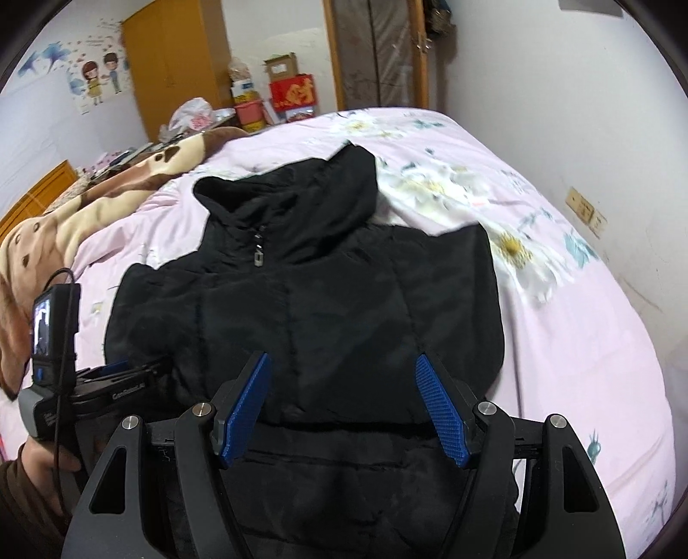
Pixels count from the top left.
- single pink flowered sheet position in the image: [558, 308]
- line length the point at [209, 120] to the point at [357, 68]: 65.1 in
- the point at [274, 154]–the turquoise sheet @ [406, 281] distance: Turquoise sheet not visible
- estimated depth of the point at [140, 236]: 19.9 in
